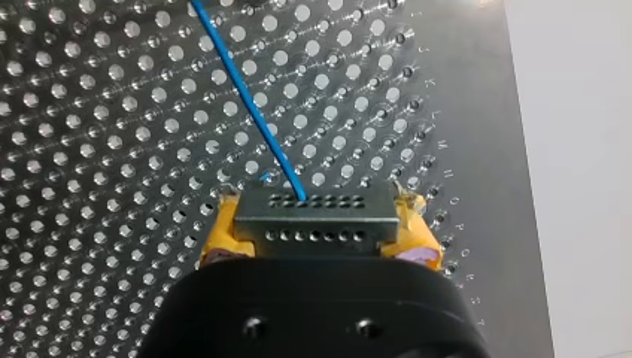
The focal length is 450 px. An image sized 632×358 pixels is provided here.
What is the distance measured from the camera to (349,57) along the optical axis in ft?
0.882

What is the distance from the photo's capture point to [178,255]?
320 millimetres

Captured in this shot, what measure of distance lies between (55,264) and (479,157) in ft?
1.003

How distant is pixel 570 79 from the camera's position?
27.5 cm

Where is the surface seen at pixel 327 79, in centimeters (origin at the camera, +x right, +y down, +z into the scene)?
(0.8, -6.4, 27.4)

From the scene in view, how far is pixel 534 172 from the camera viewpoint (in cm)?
29.5

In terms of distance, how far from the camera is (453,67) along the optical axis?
0.882 ft

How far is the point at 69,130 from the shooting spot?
29.1 centimetres

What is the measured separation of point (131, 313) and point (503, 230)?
0.276 metres

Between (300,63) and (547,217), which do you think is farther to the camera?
(547,217)

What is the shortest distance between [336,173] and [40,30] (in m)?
0.200

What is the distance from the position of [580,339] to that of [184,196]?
31.2cm

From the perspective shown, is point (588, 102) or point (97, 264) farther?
point (97, 264)

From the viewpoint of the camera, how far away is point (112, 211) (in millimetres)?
309

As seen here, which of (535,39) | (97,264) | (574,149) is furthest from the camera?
(97,264)

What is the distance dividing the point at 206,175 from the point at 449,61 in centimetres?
17.0

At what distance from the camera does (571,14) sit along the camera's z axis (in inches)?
10.33

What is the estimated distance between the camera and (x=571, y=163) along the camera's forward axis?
0.961 ft

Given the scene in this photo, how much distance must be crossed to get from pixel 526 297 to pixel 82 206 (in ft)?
1.046

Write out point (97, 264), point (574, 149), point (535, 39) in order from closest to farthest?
point (535, 39)
point (574, 149)
point (97, 264)

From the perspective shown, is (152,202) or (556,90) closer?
(556,90)

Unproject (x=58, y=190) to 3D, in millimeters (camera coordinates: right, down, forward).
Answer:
(-174, 4, 305)

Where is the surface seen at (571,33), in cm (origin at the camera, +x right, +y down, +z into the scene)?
(15.3, -9.0, 26.6)
